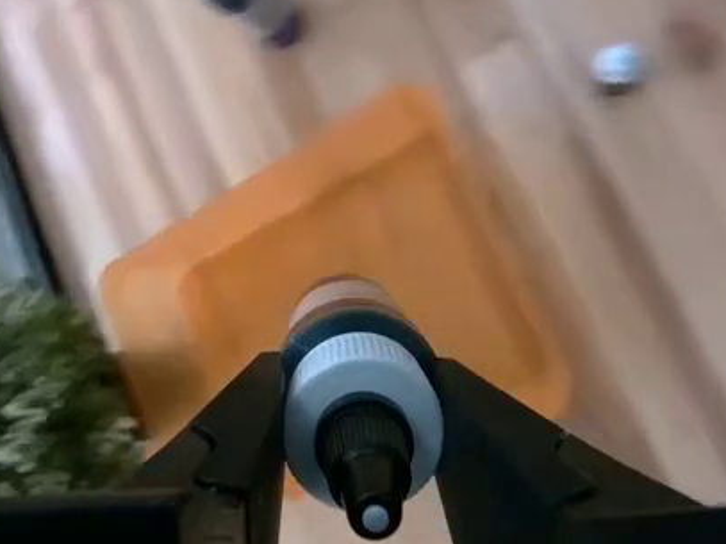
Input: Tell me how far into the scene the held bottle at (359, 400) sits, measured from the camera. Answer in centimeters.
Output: 9.1 cm
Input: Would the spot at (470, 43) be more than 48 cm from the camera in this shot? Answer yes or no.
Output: no
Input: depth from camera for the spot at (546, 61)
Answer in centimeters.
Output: 34.8 cm
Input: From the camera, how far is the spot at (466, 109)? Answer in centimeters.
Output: 36.4 cm
